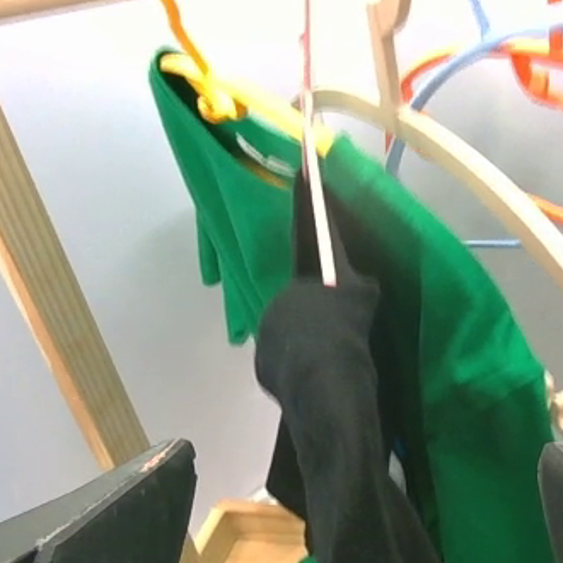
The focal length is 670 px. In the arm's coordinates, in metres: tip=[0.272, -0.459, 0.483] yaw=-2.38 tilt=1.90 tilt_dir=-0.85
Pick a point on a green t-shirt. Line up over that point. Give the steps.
Green t-shirt: pixel (466, 377)
Going straight down, the gripper lands at: (370, 480)
Gap right in the picture ≈ 0.035 m
Gap up in the picture ≈ 0.161 m
Picture right, in the arm's axes = (cos(yaw), sin(yaw)) = (cos(-2.38), sin(-2.38)) = (-0.724, -0.690)
Picture up, in the arm's axes = (-sin(yaw), cos(yaw)) = (0.690, -0.724)
Move = gap right · picture right + gap up · picture up = 0.035 · (-0.724, -0.690) + 0.161 · (0.690, -0.724) = (0.086, -0.141) m
Goal = tip + move = (0.272, -0.459) + (0.086, -0.141) = (0.358, -0.600) m
Length of the move = √(0.086² + (-0.141)²) = 0.165 m
Lined up already (within 0.02 m)? 0.165 ≥ 0.02, so no
